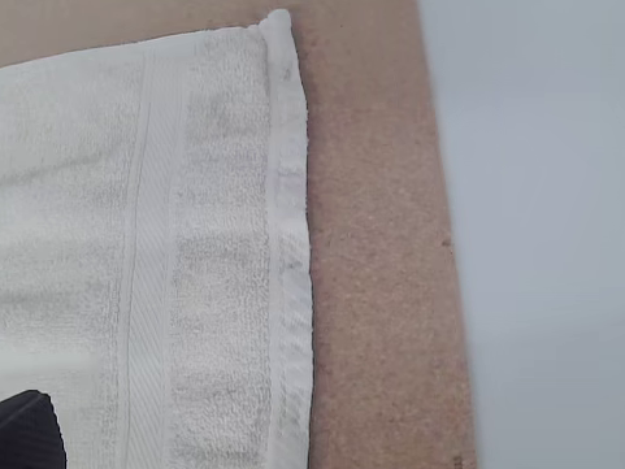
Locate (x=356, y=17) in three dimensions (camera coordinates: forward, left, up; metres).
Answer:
(0.380, -0.023, 0.120)

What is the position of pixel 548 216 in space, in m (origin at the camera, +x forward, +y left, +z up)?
(0.317, -0.109, 0.009)

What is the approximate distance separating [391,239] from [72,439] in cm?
17.4

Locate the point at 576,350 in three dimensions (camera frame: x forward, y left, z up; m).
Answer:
(0.290, -0.114, -0.050)

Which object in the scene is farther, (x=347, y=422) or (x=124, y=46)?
(x=124, y=46)

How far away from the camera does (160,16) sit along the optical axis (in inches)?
15.74

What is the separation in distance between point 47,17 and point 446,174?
0.278 meters

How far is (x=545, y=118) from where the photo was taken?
34.0 cm

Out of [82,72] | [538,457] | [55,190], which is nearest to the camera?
[538,457]

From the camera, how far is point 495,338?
0.297 m

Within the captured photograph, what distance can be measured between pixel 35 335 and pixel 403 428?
179mm

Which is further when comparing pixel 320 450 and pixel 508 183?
pixel 508 183

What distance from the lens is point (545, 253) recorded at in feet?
1.017

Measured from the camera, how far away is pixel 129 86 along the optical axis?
0.379 metres

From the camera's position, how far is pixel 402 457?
0.923 ft

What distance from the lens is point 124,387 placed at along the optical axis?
30.5 centimetres

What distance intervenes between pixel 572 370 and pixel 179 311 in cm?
17.5

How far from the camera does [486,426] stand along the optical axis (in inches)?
11.11

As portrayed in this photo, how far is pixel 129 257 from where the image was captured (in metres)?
0.333

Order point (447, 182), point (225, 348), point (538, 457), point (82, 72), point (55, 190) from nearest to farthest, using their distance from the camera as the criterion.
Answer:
point (538, 457) < point (225, 348) < point (447, 182) < point (55, 190) < point (82, 72)

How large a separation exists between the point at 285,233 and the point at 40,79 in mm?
191

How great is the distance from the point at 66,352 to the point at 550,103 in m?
0.268

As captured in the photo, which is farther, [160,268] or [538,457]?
[160,268]
